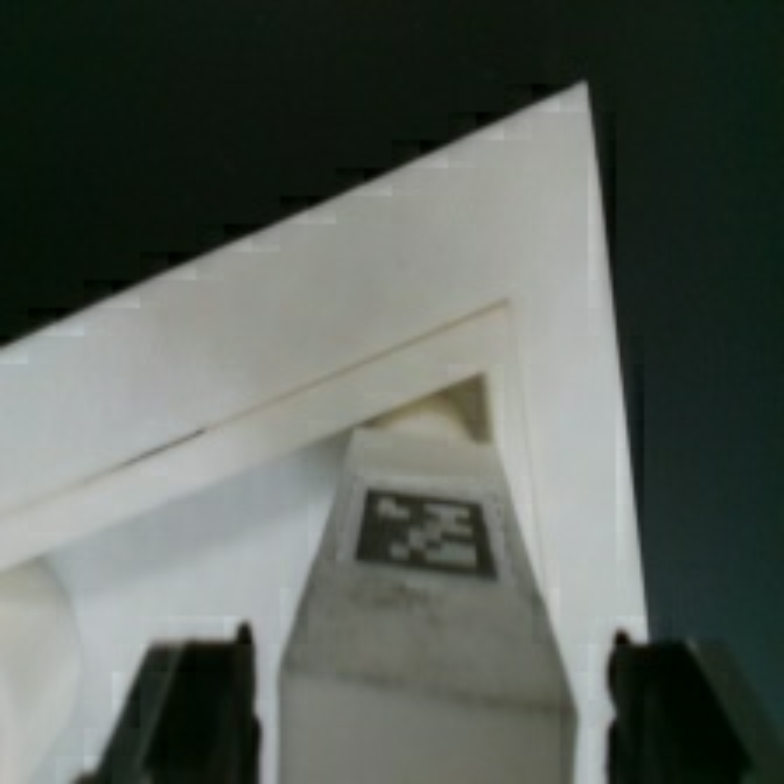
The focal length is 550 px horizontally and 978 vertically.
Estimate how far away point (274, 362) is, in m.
0.118
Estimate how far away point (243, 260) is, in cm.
11.6
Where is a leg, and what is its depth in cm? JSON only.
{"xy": [432, 561], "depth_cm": 7.9}
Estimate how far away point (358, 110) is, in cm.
13.9
